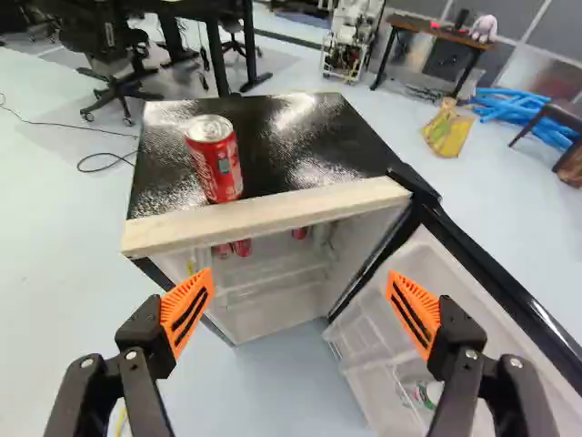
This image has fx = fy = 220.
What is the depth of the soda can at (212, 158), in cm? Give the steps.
Actual size ≈ 5.5 cm
Edge pixels: (194, 165), (237, 150)
Size in the image = √((237 - 194)² + (165 - 150)²) = 46 px
Depth = focal length × actual size / size in the image = 220 × 5.5 / 46 = 26.3 cm
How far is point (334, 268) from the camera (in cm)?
78.7
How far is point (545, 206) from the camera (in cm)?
164.7
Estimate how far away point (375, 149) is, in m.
0.432
